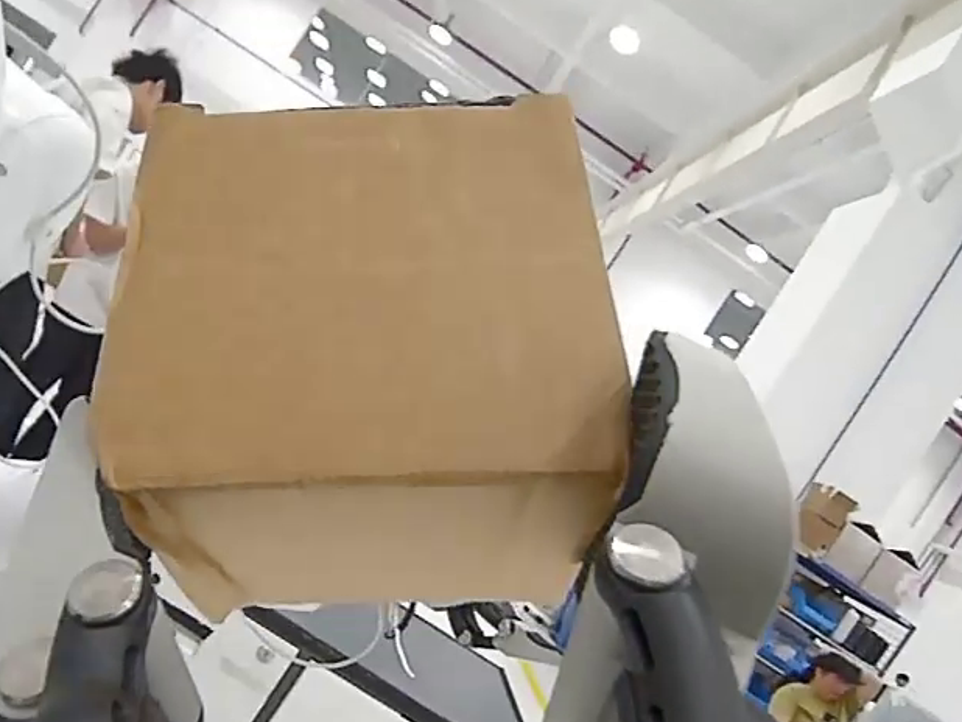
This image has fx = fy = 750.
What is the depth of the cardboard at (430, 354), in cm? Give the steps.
Real size: about 7.3 cm
Opposite edges: (101, 365), (622, 349)
Size in pixels = sqrt((622 - 101)^2 + (365 - 349)^2) = 521 px
Distance from the camera = focal length * real size / size in pixels = 750 * 7.3 / 521 = 10.5 cm
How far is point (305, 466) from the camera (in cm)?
9.8
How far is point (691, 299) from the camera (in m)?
7.612
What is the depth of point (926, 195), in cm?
483.6
